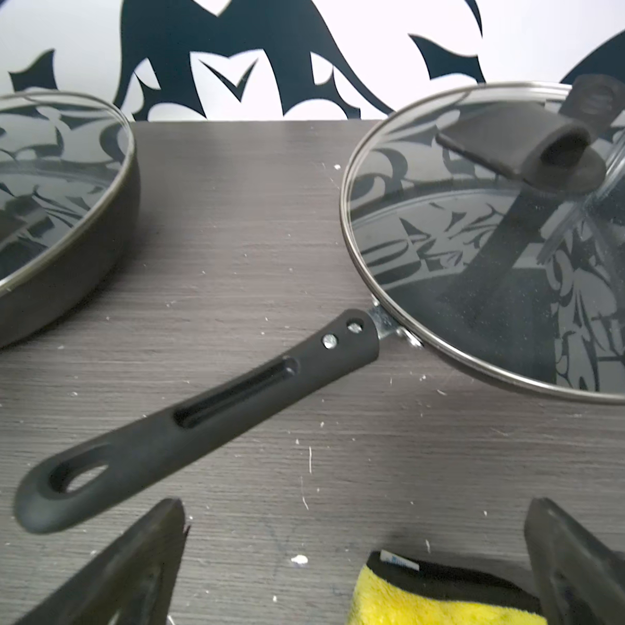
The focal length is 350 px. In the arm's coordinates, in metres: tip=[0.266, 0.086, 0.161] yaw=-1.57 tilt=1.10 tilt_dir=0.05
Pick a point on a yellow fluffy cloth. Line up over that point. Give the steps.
Yellow fluffy cloth: at (432, 593)
Where the gripper would land: (386, 555)
Offset right in the image ≈ 0.024 m
Offset up in the image ≈ -0.016 m
Image right, in the arm's axes = (cos(yaw), sin(yaw)) = (cos(-1.57), sin(-1.57)) = (0.001, -1.000)
Image up, in the arm's axes = (-sin(yaw), cos(yaw)) = (1.000, 0.001)
Move = offset right × image right + offset up × image up = 0.024 × (0.001, -1.000) + (-0.016) × (1.000, 0.001) = (-0.016, -0.024) m
Goal = tip + move = (0.266, 0.086) + (-0.016, -0.024) = (0.250, 0.062) m
Distance to move = √((-0.016)² + (-0.024)²) = 0.029 m
Lined up before the move (within 0.02 m)? 0.029 ≥ 0.02, so no
